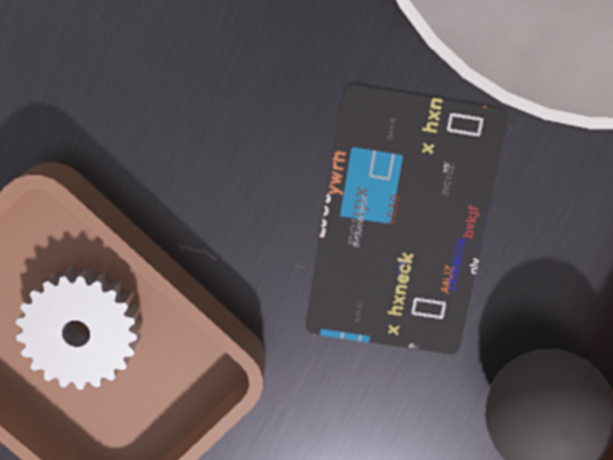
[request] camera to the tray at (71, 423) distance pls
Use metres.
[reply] 0.354
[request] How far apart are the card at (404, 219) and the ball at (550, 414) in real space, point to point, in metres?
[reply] 0.079
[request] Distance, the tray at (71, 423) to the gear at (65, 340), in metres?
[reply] 0.038
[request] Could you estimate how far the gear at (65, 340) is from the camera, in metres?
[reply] 0.333
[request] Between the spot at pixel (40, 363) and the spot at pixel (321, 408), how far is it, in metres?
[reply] 0.096
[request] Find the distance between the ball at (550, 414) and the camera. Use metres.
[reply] 0.309
